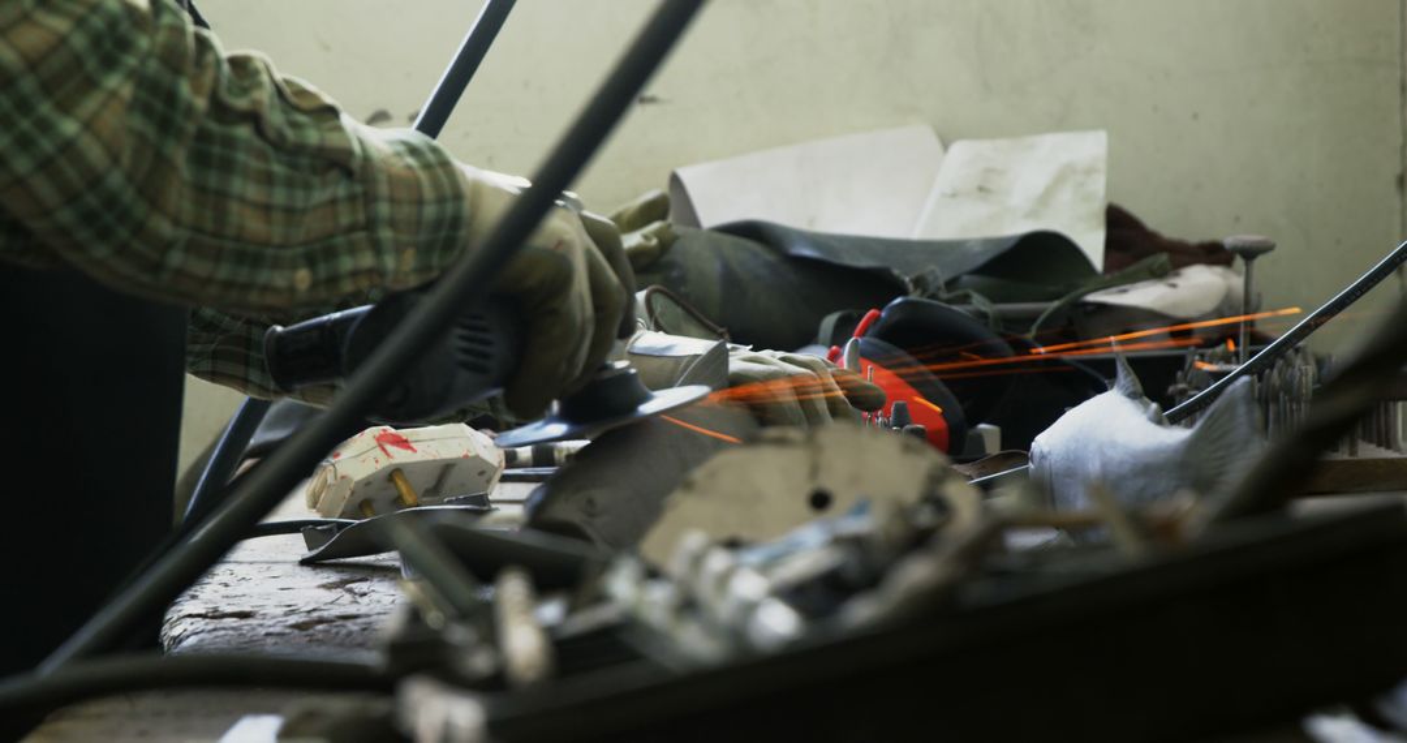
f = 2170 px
Which one is closer up, the point at (547, 351) or the rusty metal part at (807, 484)?
Answer: the rusty metal part at (807, 484)
Which is farther from the spot the photo was taken from, the point at (1268, 553) or the work glove at (558, 290)?
Answer: the work glove at (558, 290)
I'd like the distance from the camera to the angle grinder at (459, 372).
Answer: 118.4 cm
For this image, determine the depth of the grinder cutting disc at (603, 407).
Answer: 127.4 cm
Is the gap between the camera and the point at (30, 342) smaller than 70 cm? Yes or no?
Answer: no
